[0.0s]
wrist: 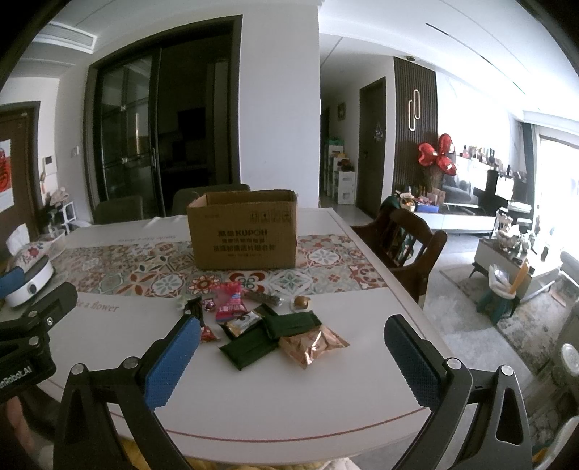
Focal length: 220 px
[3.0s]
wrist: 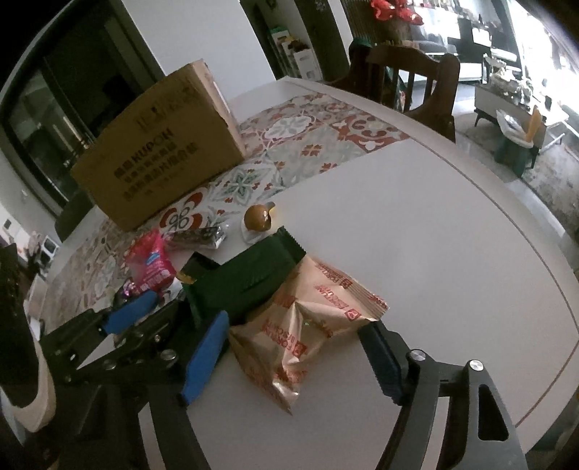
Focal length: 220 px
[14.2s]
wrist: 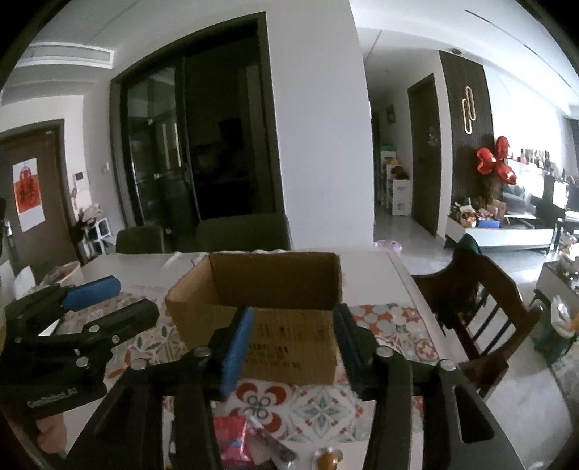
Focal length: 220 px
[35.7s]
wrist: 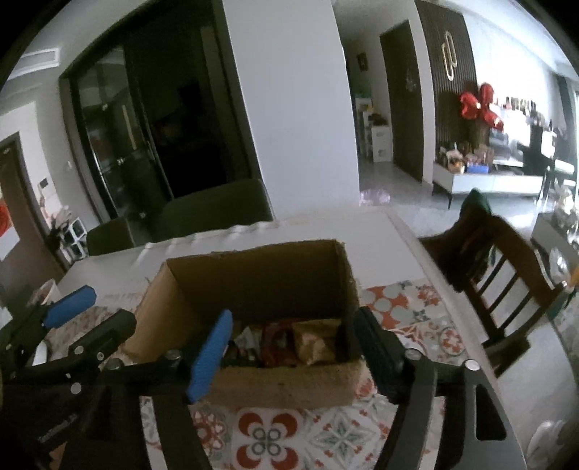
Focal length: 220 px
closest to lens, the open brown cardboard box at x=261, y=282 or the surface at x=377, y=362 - the surface at x=377, y=362
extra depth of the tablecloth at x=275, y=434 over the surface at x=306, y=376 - 0.06 m
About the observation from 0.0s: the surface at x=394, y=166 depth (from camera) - 2.36 m
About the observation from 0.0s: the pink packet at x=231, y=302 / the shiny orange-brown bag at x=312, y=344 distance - 0.16 m
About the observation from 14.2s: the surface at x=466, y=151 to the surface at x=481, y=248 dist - 1.05 m
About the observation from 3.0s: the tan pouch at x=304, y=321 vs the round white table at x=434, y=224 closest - the tan pouch
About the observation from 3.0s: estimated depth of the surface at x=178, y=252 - 0.21 m
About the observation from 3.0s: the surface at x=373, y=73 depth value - 0.43 m
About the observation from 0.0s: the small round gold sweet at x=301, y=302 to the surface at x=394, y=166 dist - 2.57 m
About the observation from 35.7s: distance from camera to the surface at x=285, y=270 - 0.27 m
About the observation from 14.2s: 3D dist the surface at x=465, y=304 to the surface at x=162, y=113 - 2.18 m
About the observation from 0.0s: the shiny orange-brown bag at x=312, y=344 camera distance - 0.26 m
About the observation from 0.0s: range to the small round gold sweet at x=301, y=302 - 0.37 m
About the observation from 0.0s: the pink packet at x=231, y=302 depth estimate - 0.35 m
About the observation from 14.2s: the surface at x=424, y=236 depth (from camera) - 2.51 m
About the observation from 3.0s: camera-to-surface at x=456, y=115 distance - 1.33 m
